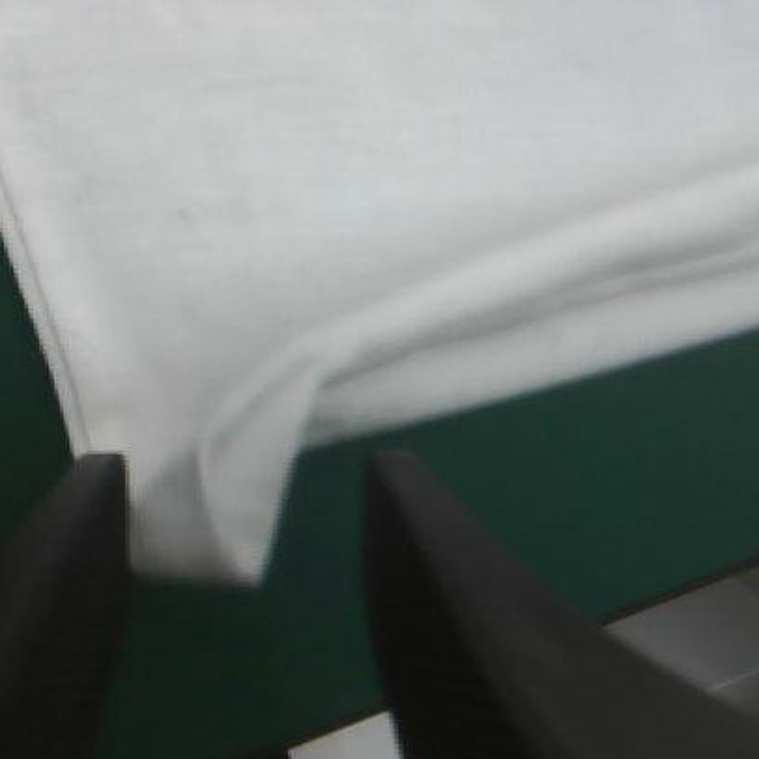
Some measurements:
Relative to my gripper, is the T-shirt @ column 365, row 118 on the left or the right? Answer in JSON. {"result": "right"}
how much further does the gripper need to advance to be level with the T-shirt @ column 365, row 118
Report lengths in meters. Answer in JSON. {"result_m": 0.058}
Based on the wrist camera, what up or down move of the end effector aligns it with the T-shirt @ column 365, row 118 (meters)? Answer in JSON. Positive means down. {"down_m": -0.041}
